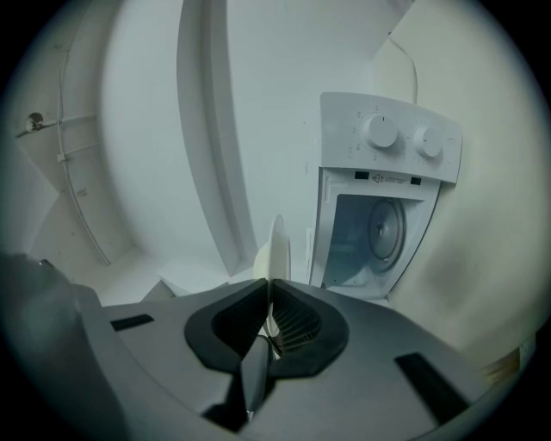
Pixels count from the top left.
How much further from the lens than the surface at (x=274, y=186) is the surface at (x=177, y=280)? ~16.5 cm
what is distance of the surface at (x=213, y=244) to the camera ~64.2 cm
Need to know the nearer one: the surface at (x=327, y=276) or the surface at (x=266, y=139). the surface at (x=327, y=276)
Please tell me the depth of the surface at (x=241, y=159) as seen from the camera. ~55.4 cm
